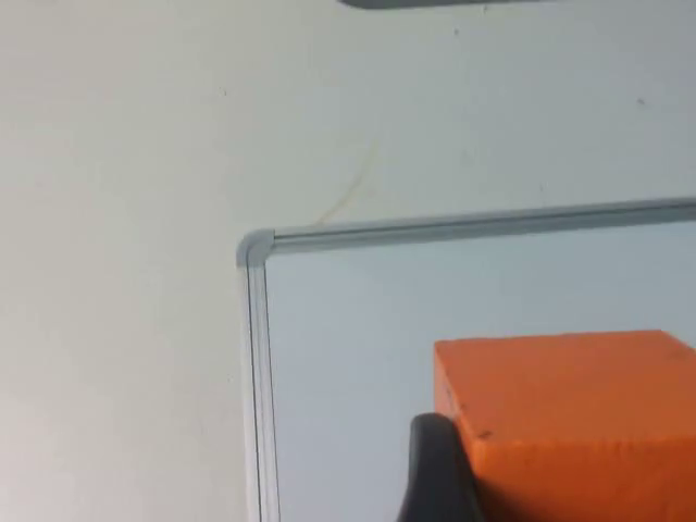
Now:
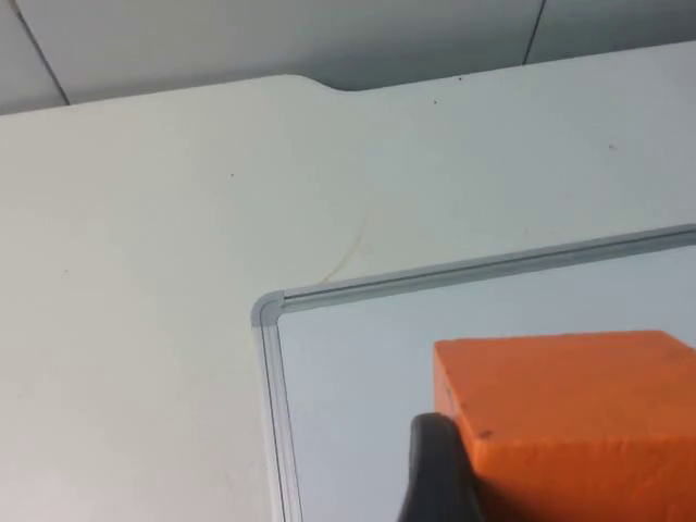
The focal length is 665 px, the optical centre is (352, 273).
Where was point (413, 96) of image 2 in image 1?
[430, 26]
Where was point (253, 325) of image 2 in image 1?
[238, 265]
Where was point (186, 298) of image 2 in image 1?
[167, 230]
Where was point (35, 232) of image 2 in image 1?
[5, 144]
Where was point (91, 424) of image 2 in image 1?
[57, 358]
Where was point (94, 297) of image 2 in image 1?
[66, 221]
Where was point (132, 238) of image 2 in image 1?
[111, 160]
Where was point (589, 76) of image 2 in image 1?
[623, 21]
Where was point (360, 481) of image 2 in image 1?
[341, 439]
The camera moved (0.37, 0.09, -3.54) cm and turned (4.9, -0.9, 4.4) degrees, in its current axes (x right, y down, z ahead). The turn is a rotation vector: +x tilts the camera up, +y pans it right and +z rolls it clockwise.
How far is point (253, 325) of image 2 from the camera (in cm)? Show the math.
In image 1: (238, 265)
Lens distortion: small
Corrected for the turn = (238, 265) rotated by (-4.9, 0.9, -4.4) degrees = (250, 330)
Parallax in y = 330 − 325 = 5 px, too small to triangulate
Depth ≈ 46.6 cm
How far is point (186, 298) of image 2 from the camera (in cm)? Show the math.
In image 1: (167, 230)
Lens distortion: small
Corrected for the turn = (167, 230) rotated by (-4.9, 0.9, -4.4) degrees = (178, 301)
Parallax in x = 178 − 186 = -8 px, too small to triangulate
Depth ≈ 47.9 cm
